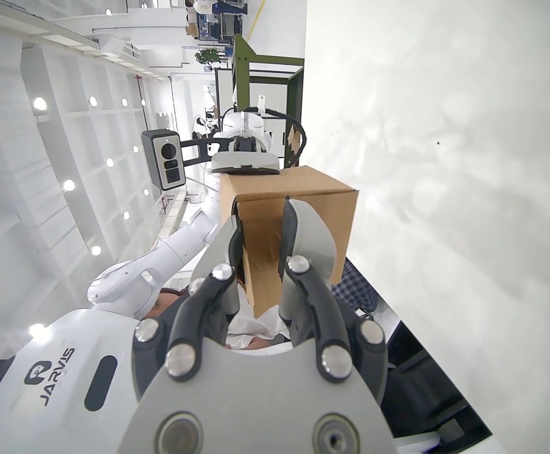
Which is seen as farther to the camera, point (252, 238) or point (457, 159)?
point (457, 159)

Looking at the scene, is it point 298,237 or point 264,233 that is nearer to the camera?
point 298,237

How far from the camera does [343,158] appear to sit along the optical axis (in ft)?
1.406

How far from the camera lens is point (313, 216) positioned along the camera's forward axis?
0.109m

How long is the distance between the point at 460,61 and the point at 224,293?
12.28 inches

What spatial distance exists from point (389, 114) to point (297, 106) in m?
0.885

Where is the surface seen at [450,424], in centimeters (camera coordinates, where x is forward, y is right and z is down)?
(45.3, 46.5, 53.6)

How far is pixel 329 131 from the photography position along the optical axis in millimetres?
468

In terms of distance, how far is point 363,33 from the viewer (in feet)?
1.045

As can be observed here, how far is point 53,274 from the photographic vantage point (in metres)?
3.293

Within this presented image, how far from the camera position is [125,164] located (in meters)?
5.445

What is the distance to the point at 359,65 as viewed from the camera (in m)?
0.340

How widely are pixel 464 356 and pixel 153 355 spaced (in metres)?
0.332

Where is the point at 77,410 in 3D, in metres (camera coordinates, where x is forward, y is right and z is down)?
(0.207, -0.230, 0.228)

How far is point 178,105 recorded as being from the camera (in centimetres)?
612.9

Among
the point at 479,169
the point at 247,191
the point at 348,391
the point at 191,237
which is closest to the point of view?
the point at 348,391

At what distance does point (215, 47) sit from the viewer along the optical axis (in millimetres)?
4289

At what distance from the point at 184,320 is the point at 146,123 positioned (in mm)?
8061

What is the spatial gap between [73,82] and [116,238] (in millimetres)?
3481

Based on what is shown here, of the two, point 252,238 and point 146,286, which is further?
point 146,286

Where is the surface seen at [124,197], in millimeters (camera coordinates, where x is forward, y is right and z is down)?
(5316, -3920, -544)

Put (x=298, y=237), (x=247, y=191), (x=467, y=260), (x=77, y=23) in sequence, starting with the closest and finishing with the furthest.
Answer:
(x=298, y=237) → (x=247, y=191) → (x=467, y=260) → (x=77, y=23)

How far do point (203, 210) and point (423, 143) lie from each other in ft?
1.581
